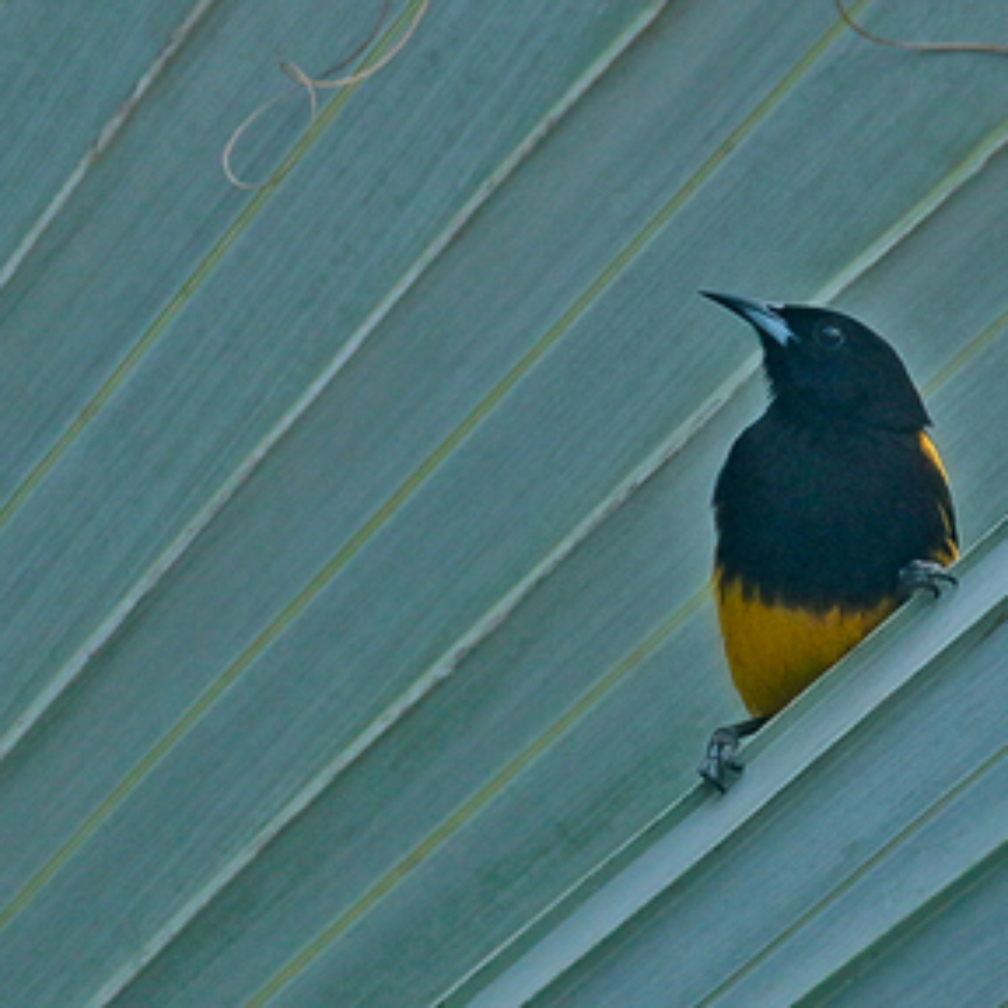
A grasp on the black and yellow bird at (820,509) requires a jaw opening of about 0.050 m.
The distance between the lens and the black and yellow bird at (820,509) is 0.562 m.
